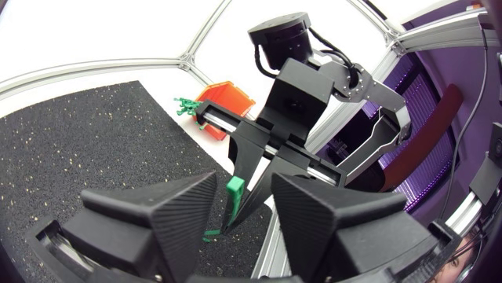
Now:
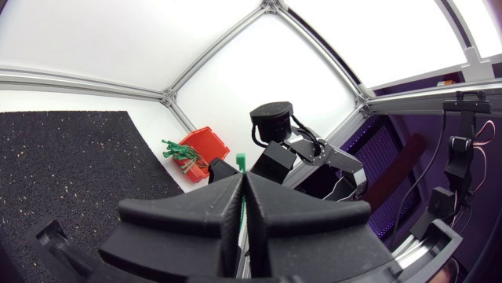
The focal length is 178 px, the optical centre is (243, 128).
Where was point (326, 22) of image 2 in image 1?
out of view
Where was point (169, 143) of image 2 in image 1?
[181, 100]
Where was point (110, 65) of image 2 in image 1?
[114, 41]
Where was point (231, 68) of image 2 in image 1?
[245, 19]
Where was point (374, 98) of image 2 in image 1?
[404, 33]
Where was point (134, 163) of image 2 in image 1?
[146, 126]
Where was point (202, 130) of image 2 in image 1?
[222, 84]
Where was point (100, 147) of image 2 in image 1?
[108, 117]
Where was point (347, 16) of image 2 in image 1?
out of view
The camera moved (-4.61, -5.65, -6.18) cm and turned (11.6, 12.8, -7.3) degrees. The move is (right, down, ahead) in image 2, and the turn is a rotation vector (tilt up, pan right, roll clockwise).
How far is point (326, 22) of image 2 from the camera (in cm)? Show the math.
In image 1: out of view, so can't triangulate
Depth by eye ≈ 59.4 cm
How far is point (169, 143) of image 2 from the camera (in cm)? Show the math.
In image 1: (181, 100)
Lens distortion: too large to triangulate
Depth by eye ≈ 47.7 cm
